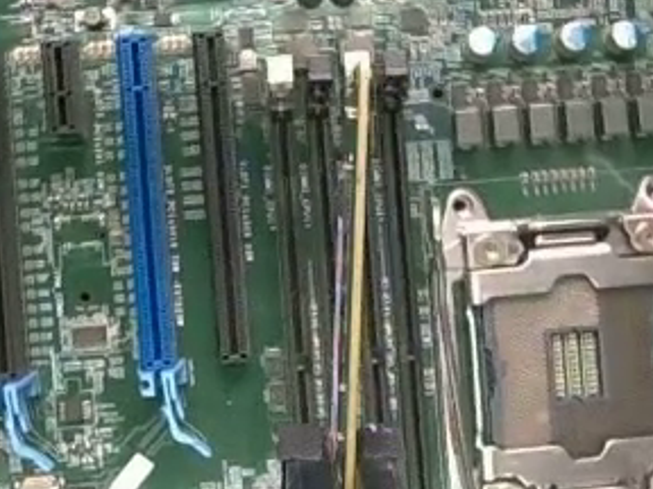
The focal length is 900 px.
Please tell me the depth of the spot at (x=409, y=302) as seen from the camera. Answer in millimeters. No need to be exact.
Maybe 253 millimetres.

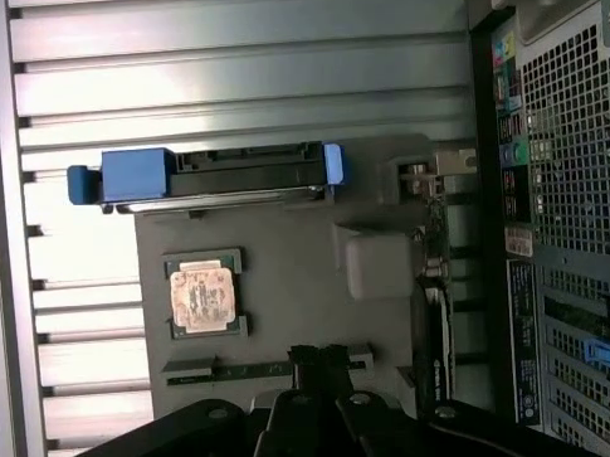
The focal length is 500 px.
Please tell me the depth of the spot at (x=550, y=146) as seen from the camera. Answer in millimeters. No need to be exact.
Maybe 285 millimetres.

